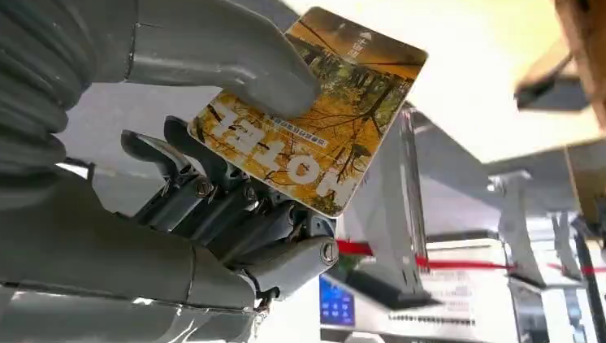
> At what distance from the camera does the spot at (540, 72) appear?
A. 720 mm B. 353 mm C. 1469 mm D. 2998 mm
B
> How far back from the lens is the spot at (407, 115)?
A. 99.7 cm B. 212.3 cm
B
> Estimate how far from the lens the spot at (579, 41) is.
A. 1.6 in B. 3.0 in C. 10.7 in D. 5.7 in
D
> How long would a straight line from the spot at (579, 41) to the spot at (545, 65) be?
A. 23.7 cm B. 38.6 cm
A
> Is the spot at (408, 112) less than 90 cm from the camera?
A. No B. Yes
A
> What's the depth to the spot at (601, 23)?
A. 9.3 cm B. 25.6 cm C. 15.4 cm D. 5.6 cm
C
